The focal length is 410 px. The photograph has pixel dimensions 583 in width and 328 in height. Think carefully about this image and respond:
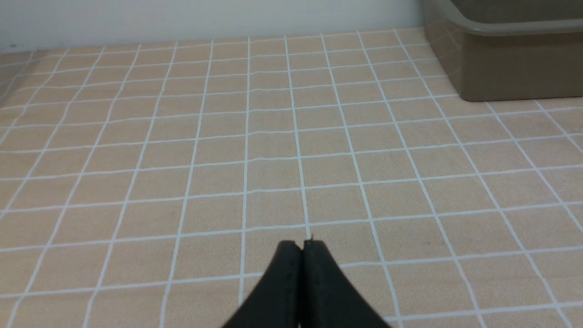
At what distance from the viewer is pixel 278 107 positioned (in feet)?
1.399

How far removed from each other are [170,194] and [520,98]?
1.147 ft

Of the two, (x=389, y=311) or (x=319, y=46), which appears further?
(x=319, y=46)

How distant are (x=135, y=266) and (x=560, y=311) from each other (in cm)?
27.3

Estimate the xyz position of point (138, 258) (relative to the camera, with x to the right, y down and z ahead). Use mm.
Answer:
(-108, 62, 287)

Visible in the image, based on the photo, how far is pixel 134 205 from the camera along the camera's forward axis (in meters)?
0.326

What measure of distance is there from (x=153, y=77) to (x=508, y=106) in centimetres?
38.7

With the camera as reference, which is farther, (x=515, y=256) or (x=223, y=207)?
(x=223, y=207)

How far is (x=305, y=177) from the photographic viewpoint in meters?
0.346

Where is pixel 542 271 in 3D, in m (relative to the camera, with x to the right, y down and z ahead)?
(0.164, 0.068, 0.272)

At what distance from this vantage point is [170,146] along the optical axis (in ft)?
1.252

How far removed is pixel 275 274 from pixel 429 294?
19.9 cm

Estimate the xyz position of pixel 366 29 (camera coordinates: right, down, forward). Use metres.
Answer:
(0.100, -0.191, 0.564)

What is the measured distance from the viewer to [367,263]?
0.280 m

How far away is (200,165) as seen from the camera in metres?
0.361

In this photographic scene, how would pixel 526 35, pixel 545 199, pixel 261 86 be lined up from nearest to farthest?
pixel 545 199 < pixel 526 35 < pixel 261 86

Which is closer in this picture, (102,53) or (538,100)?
(538,100)

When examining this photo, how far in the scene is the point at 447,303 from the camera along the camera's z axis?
25.7 centimetres

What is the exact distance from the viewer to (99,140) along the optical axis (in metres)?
0.391

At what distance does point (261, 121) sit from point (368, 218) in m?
0.157

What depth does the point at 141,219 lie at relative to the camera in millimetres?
314

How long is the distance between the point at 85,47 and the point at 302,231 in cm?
41.9

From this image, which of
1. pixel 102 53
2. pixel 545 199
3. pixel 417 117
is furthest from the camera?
pixel 102 53
